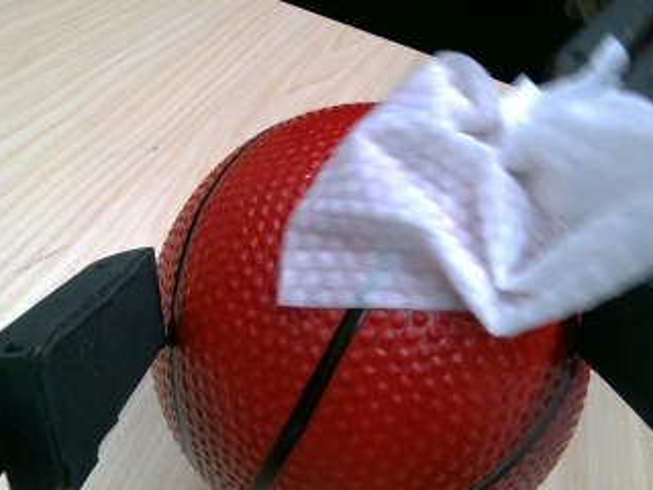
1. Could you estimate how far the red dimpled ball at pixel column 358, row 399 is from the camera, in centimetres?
Close to 7.3 centimetres.
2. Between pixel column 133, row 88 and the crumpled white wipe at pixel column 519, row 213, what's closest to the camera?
The crumpled white wipe at pixel column 519, row 213 is nearer.
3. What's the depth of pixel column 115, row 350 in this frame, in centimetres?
It's roughly 7.2 centimetres from the lens.
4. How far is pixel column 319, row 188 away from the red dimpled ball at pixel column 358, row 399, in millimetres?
That's roughly 36 millimetres.
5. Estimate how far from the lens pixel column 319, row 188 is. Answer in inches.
Roughly 3.1 inches from the viewpoint.
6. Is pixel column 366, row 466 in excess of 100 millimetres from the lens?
nope
